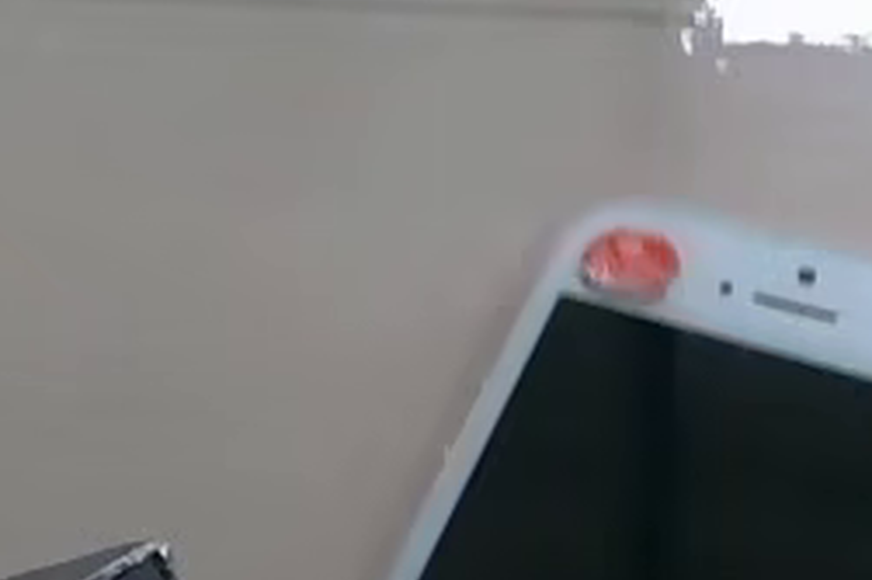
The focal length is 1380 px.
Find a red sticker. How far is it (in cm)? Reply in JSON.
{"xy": [634, 262], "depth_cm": 16.7}
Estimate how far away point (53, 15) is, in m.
0.202
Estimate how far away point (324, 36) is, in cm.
19.5
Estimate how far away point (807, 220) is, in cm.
16.9
